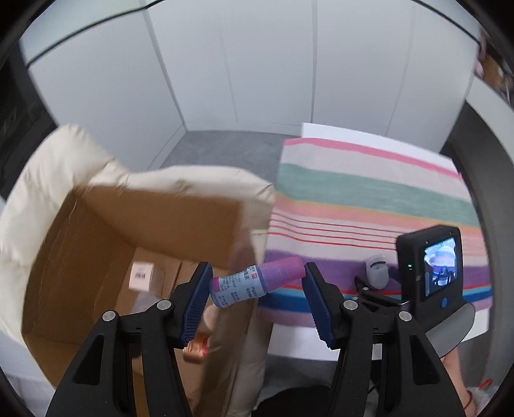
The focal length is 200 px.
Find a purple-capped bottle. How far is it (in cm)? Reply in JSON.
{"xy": [255, 282], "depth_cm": 10.7}
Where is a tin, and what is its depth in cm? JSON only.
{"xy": [197, 350], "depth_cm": 26.5}
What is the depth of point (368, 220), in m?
0.32
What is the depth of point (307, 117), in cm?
101.2
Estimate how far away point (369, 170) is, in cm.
38.3
